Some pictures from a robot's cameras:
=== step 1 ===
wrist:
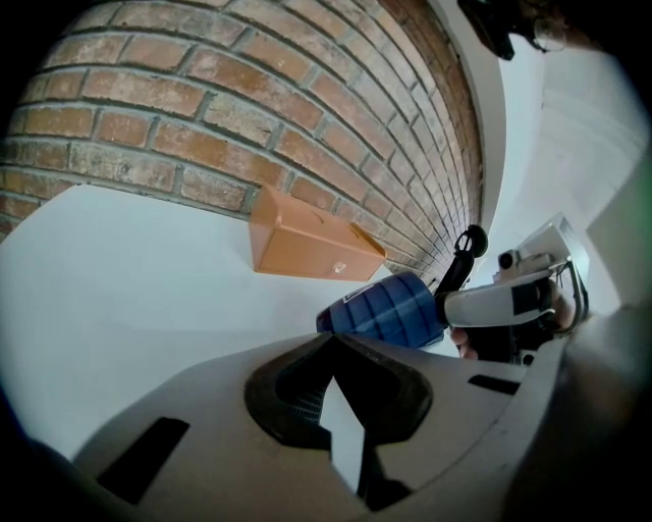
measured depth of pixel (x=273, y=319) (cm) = 14.6
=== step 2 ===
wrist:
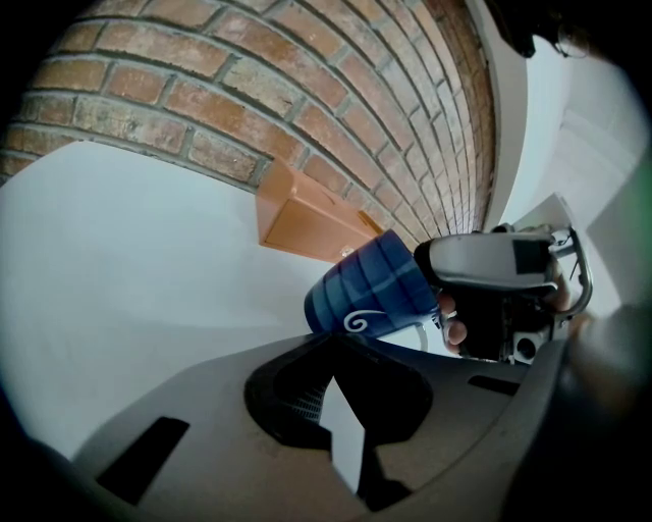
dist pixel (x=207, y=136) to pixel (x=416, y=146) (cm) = 42.3
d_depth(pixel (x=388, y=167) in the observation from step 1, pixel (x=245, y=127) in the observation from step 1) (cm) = 16.2
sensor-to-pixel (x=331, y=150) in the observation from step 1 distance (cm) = 25.4
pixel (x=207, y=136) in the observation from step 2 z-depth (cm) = 15.1
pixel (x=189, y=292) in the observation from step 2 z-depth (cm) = 8.7
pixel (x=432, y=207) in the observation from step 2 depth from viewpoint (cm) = 50.5
